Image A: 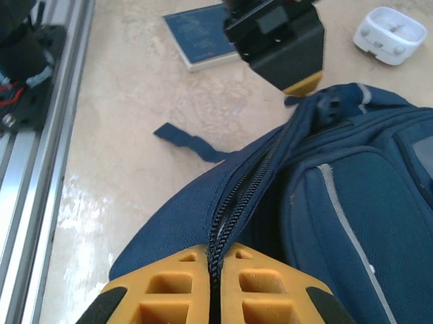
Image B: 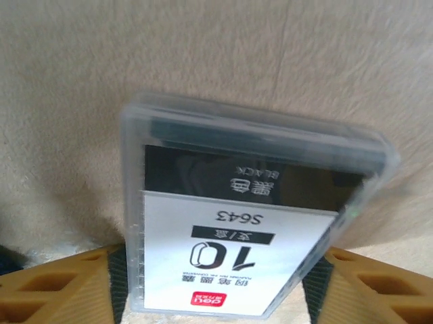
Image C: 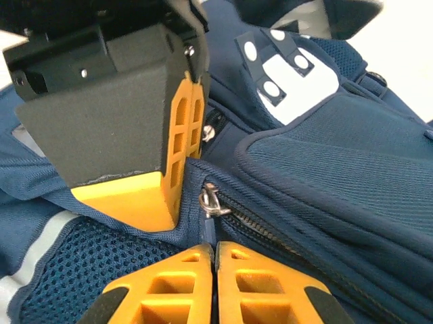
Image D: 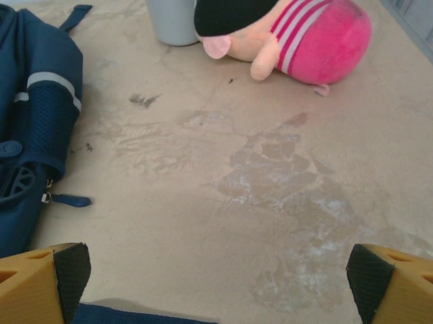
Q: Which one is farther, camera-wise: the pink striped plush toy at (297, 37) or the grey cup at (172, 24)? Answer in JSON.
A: {"result": "grey cup"}
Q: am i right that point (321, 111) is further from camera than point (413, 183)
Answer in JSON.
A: {"result": true}
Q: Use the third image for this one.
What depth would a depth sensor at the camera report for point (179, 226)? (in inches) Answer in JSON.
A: {"result_in": 4.4}
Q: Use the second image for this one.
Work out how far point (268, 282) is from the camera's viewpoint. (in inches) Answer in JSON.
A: {"result_in": 3.3}
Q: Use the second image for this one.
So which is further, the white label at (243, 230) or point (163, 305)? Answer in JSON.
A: {"result": "point (163, 305)"}
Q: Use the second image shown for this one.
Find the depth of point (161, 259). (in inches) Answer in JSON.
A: {"result_in": 2.9}
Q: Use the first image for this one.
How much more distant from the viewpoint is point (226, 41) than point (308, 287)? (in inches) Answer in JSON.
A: {"result_in": 14.0}
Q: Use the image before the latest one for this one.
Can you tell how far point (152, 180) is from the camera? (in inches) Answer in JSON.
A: {"result_in": 3.3}
